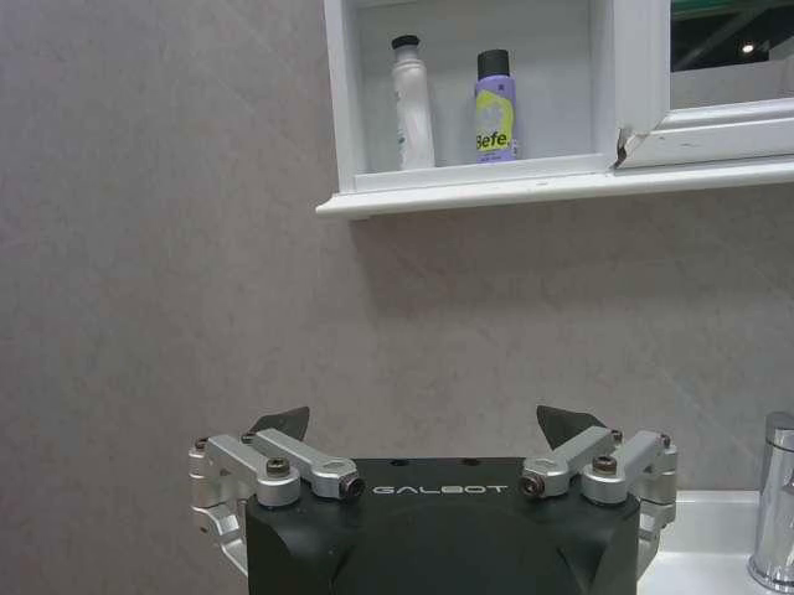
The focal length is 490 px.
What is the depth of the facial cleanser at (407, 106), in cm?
54.9
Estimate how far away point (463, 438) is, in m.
0.641
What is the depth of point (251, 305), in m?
0.658
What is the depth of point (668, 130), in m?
0.448
